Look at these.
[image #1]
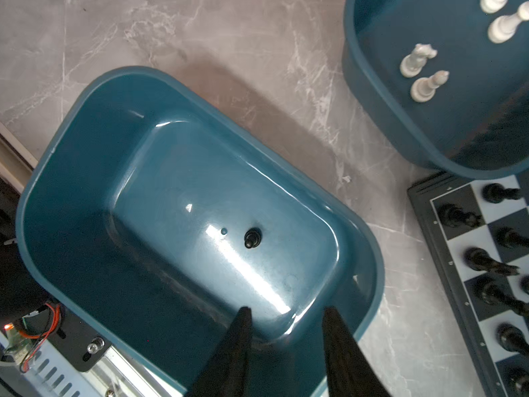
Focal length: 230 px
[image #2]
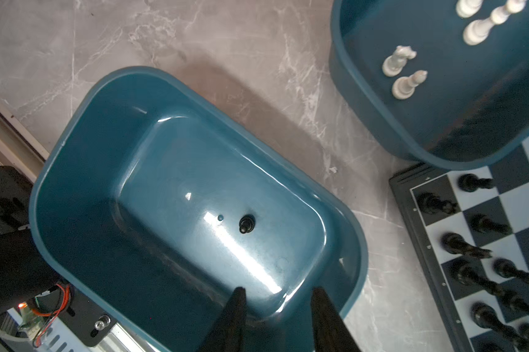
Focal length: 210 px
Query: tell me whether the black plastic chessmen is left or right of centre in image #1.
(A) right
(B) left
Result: A
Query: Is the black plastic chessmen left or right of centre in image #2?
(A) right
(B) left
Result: A
